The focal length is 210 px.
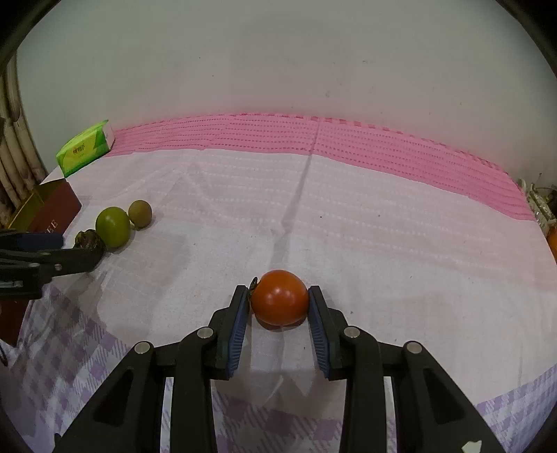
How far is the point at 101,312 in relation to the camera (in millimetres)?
115

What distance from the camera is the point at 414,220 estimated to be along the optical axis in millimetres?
172

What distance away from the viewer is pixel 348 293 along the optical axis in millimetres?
129

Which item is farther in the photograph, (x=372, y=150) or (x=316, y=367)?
(x=372, y=150)

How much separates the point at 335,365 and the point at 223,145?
28.1 cm

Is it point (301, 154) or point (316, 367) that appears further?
point (301, 154)

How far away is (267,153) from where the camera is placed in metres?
0.25

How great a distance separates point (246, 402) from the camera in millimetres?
87

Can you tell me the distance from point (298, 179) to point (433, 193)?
0.16 meters

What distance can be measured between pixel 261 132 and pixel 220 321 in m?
0.28

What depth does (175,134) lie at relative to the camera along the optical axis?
316 mm

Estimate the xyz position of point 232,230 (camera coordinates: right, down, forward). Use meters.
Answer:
(-0.036, -0.004, 0.167)

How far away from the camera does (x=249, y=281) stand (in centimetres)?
13.8

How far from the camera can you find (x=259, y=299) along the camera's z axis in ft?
0.35

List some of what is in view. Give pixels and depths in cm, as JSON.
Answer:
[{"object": "red tomato", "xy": [279, 296], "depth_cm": 10.4}]

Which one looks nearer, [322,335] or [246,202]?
[322,335]

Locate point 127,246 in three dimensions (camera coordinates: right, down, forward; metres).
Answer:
(-0.134, 0.009, 0.158)
